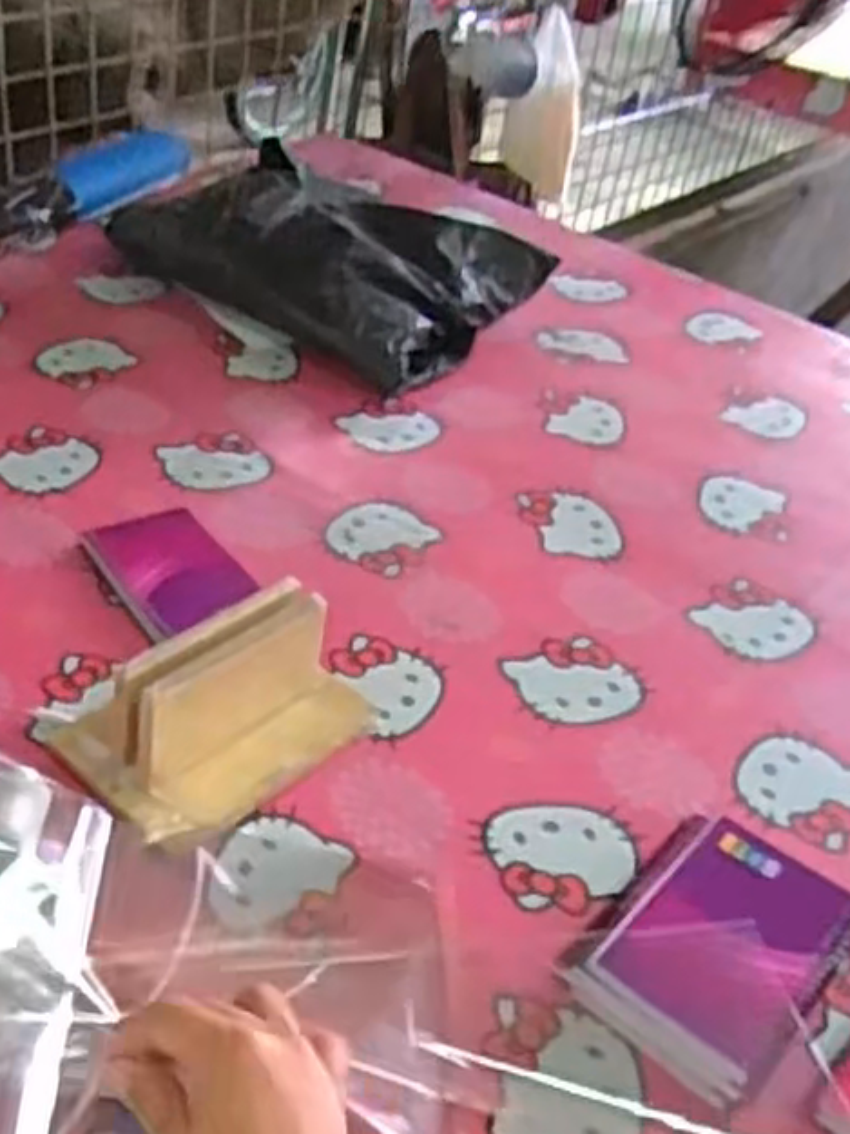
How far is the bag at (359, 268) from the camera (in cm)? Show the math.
Endpoints: (136, 202), (462, 362)
Actual size ≈ 33.3 cm
Size in the image = √((462 − 136)² + (362 − 202)²) = 363 px
Focal length ≈ 1250 px
Depth = focal length × actual size ÷ size in the image = 1250 × 33.3 ÷ 363 = 114.7 cm
